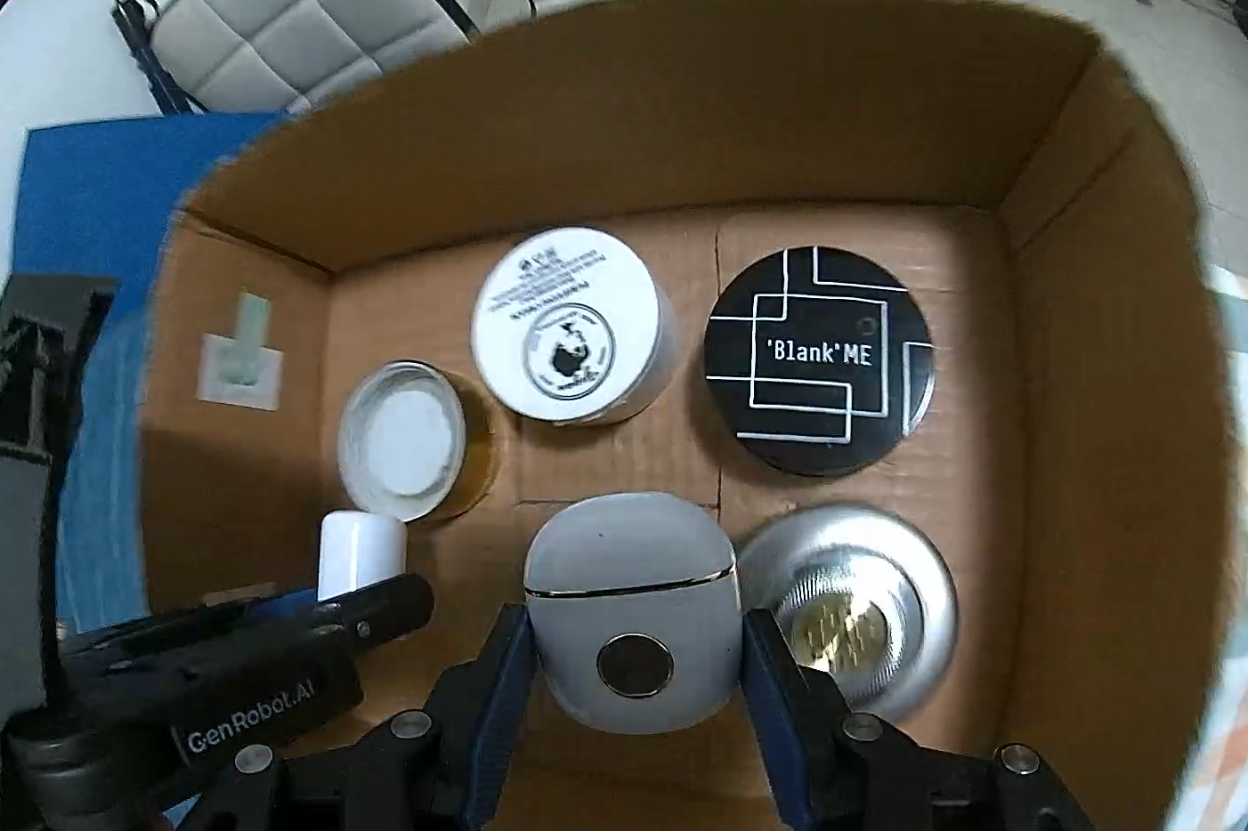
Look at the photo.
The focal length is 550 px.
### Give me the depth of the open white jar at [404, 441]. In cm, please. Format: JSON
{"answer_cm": 19.7}

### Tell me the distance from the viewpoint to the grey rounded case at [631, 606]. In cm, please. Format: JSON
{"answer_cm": 10.5}

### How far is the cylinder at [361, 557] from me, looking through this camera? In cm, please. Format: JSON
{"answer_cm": 16.2}

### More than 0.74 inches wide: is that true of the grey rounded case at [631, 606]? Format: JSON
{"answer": true}

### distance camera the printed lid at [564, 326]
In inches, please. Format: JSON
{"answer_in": 6.6}

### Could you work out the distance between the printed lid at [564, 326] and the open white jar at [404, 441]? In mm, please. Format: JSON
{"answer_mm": 80}

